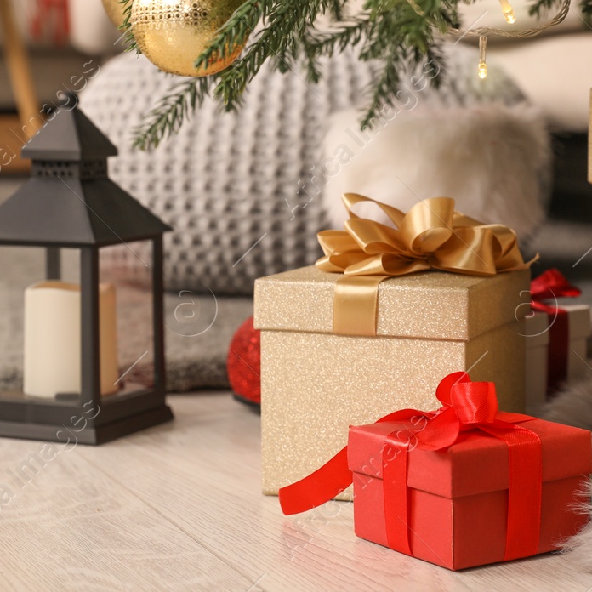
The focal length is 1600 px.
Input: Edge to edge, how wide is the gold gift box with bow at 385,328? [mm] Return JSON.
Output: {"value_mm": 145}
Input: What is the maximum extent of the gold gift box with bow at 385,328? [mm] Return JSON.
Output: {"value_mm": 219}
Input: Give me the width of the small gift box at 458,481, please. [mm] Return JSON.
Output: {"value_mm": 125}
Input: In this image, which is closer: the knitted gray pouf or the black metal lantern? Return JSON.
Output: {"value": "black metal lantern"}
